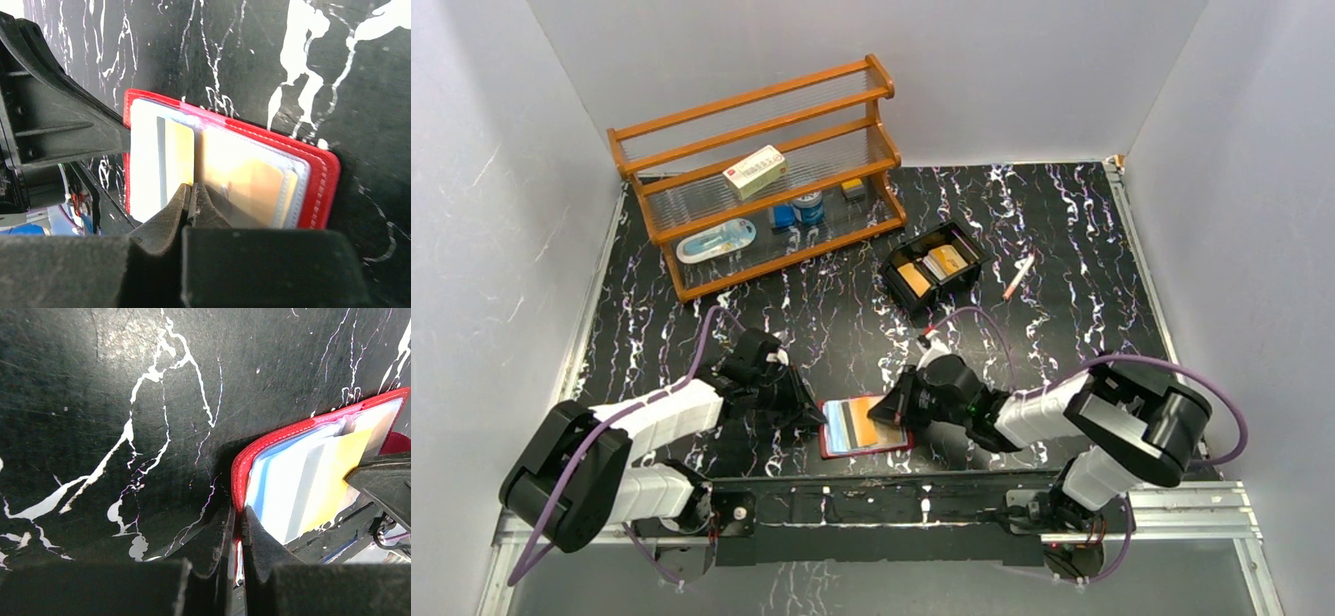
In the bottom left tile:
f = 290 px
Does the red card holder near x=247, y=460 lie closer than 2 cm to the tips of the claw? Reply YES or NO. Answer: NO.
